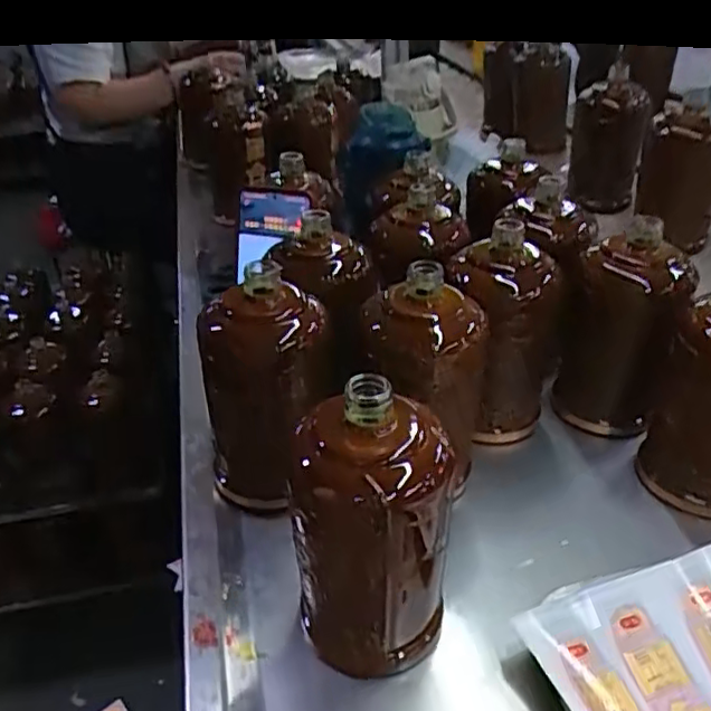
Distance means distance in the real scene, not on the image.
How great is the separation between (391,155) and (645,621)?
1.821ft

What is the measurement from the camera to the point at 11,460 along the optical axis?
3.490ft

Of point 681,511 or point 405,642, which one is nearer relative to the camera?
point 405,642

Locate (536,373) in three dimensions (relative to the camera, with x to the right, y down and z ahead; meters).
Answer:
(0.151, 0.015, 0.577)

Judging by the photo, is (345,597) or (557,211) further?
(557,211)

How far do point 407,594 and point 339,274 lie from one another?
0.27 m

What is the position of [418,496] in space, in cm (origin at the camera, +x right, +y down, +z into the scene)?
(3.2, 7.2, 35.0)

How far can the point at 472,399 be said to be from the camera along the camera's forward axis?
52.8 cm

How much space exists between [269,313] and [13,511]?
0.82 m

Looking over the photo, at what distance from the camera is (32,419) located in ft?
3.49

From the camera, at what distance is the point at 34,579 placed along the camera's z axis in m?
1.15

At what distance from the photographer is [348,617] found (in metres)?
0.39

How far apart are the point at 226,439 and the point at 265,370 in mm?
75

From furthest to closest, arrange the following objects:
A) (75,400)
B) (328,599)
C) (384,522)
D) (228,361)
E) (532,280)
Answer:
(75,400) → (532,280) → (228,361) → (328,599) → (384,522)

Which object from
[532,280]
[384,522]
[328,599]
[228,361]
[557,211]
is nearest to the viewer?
[384,522]

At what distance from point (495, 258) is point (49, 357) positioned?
0.87 meters

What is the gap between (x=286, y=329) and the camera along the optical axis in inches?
17.98

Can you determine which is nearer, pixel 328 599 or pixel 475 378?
pixel 328 599

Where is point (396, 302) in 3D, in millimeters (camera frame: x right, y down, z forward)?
(29, -37, 487)

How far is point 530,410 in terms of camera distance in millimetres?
598

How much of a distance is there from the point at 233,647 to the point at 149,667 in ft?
2.75

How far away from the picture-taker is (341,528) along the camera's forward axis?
14.10 inches

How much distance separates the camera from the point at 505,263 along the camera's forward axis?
1.800 feet
